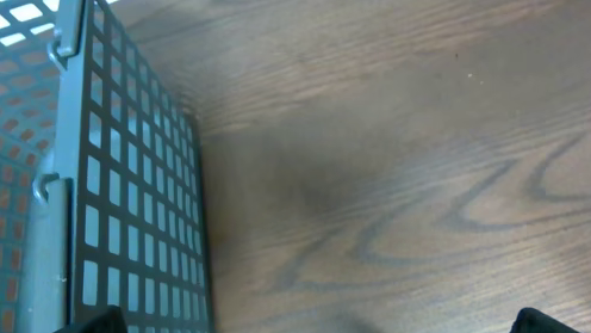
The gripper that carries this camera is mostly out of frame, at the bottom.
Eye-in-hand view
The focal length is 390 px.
Estimate the distance from the camera to the grey basket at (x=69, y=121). A rough figure will do. Tell me briefly. -> Its depth is about 0.23 meters.
How far laterally do the gripper fingers have to travel to be aligned with the grey basket? A rough figure will do. Tell me briefly. -> 0.15 meters left, approximately.
Based on the wrist camera, what up or down move of the end effector aligns it with the grey basket? A rough figure will do. Tell me briefly. -> The grey basket is 0.01 meters up.
